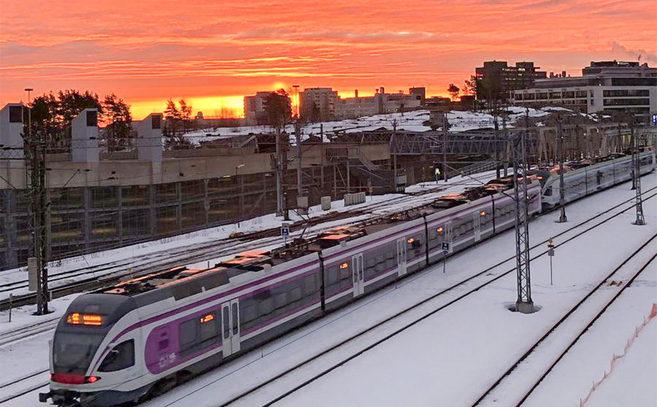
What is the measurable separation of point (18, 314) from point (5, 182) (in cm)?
1969

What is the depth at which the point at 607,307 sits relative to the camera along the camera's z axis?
30578mm

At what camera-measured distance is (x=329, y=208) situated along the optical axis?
67.9 metres

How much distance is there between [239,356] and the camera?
2450 centimetres

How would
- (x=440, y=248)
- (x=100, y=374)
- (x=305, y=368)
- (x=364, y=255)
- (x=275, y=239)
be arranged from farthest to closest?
1. (x=275, y=239)
2. (x=440, y=248)
3. (x=364, y=255)
4. (x=305, y=368)
5. (x=100, y=374)

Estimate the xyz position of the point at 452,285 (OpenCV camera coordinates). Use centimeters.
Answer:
(611, 405, 3506)

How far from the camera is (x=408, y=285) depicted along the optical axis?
35.2m

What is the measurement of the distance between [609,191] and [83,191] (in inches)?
2122

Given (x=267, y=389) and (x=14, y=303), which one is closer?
(x=267, y=389)

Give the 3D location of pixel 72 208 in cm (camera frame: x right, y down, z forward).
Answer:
(-1921, 41, 5344)

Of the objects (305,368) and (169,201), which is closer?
(305,368)

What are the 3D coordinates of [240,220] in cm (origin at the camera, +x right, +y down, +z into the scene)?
(-820, 158, 6625)

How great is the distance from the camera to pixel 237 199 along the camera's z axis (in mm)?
69750

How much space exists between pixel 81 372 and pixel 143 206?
40.7 meters

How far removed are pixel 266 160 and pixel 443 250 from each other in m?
37.0

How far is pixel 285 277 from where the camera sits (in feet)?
84.5

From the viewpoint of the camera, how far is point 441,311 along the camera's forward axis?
30.3 metres

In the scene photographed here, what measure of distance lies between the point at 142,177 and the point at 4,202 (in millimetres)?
11347

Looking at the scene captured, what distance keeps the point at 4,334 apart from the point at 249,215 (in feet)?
143

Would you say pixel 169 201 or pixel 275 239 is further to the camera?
pixel 169 201

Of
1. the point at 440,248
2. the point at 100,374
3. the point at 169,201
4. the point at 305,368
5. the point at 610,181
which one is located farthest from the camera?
the point at 610,181

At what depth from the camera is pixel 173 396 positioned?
69.7ft

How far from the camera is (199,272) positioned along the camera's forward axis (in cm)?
2400
